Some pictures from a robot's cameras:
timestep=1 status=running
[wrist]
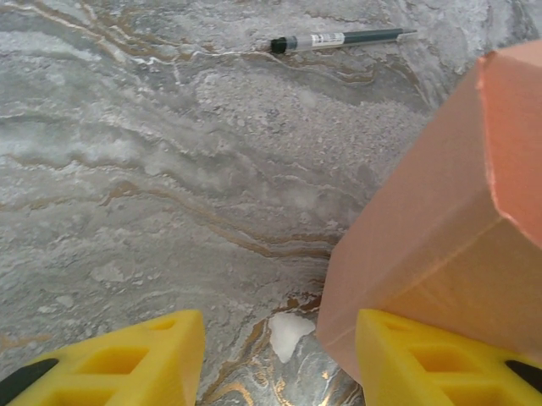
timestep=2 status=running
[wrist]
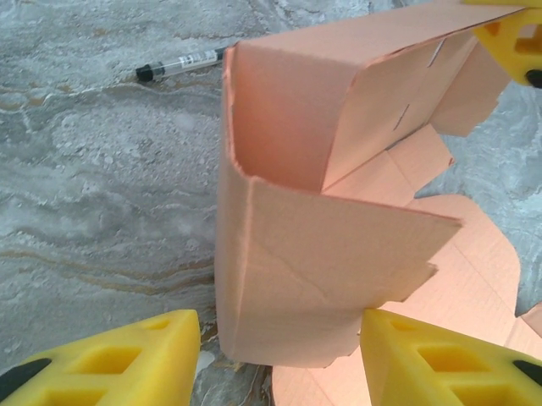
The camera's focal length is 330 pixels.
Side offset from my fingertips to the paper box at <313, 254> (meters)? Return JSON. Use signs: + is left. {"left_m": -0.007}
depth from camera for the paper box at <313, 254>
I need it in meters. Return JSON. {"result_m": 0.072}
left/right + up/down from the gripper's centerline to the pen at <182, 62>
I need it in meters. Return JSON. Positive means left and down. {"left_m": 0.058, "down_m": -0.063}
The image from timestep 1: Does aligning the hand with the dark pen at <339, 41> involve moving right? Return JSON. {"result": true}
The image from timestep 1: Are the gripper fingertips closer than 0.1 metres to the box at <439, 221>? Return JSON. {"result": true}
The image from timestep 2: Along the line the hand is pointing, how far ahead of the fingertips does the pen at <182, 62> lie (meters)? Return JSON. {"result_m": 0.146}
